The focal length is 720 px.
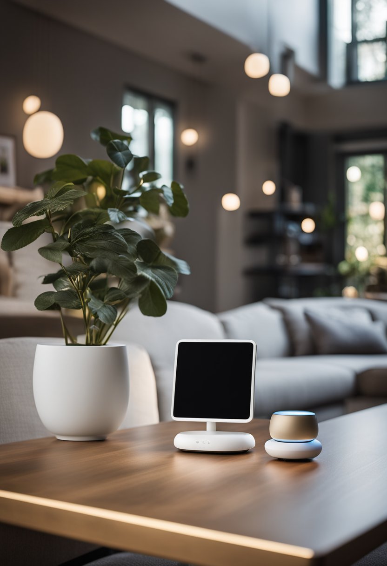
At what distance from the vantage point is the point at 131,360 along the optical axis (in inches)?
85.7

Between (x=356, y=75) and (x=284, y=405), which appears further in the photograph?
(x=356, y=75)

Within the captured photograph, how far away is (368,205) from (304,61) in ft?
7.73

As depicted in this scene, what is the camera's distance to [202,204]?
8.41m

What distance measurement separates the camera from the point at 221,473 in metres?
1.30

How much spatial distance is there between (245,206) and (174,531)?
7.82 m

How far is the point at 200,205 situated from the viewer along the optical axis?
8.40 meters

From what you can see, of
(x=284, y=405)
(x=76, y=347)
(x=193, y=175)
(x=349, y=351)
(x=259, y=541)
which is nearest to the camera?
(x=259, y=541)

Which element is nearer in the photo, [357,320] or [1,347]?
[1,347]

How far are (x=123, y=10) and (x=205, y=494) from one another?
5.51 meters

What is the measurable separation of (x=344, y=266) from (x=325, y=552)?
877cm

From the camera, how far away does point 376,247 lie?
9586 millimetres

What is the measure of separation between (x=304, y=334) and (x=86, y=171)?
3263 mm

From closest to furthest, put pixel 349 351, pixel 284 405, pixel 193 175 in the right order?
pixel 284 405 < pixel 349 351 < pixel 193 175

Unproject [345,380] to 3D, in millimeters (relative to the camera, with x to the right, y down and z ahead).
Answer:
(875, 563, 4117)

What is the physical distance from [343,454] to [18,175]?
5.02 m

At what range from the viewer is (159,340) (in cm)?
326

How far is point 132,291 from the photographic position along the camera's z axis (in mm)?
1686

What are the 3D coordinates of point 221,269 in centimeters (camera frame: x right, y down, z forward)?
(33, -15, 836)

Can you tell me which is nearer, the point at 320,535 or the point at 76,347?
the point at 320,535

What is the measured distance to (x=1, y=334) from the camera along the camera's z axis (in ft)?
8.84

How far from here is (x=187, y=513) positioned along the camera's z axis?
1.03 m

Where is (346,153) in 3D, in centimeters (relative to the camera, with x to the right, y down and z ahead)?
(209, -177, 981)
